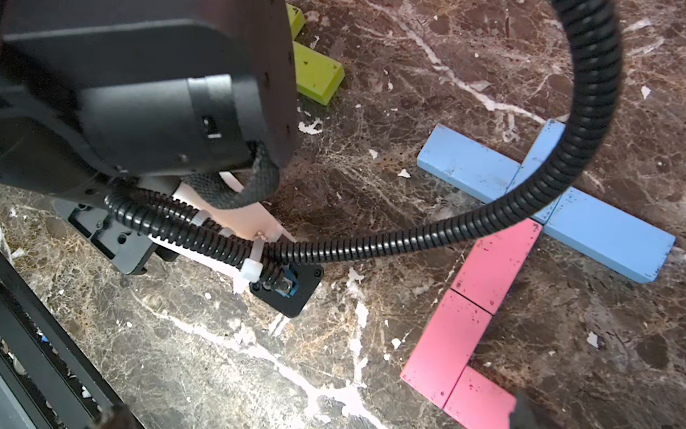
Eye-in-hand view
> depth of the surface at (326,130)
29.9 cm
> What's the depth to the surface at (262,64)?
9.5 cm
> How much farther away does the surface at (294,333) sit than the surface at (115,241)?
6.7 cm
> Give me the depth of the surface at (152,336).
28.4 cm
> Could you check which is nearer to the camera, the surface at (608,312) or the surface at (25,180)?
the surface at (25,180)
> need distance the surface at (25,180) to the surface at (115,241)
8.1 cm
